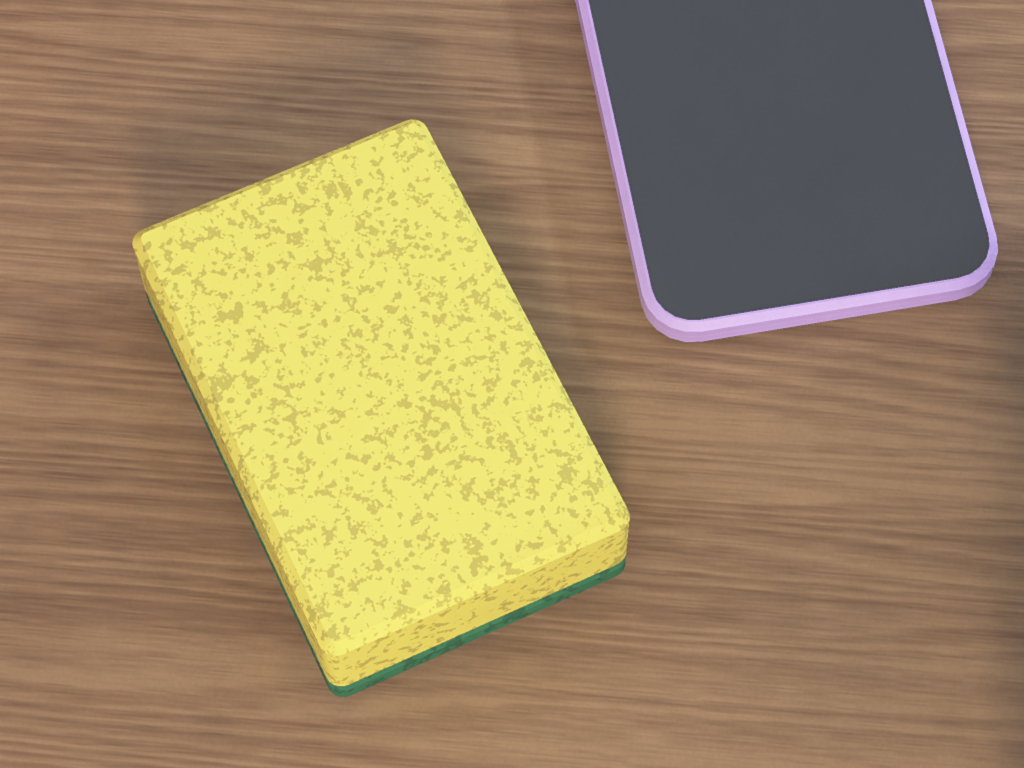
What's the depth to the sponge at (382, 406)?
Answer: 56.0 centimetres
Camera distance of pixel (172, 243)?
Answer: 57.5 centimetres
Let me know the depth of pixel (513, 600).
Answer: 55.9 centimetres
Depth to pixel (512, 677), please.
Answer: 56.7 centimetres
What's the z-distance of pixel (657, 245) from the camera?
Answer: 59.7 centimetres
Give me the depth of pixel (215, 616).
Answer: 57.3 centimetres
How much distance separates the camera from pixel (261, 417)?
Answer: 55.9 centimetres
Can you estimate how far pixel (512, 677) is from the sponge at (382, 406)?
Answer: 6.0 centimetres
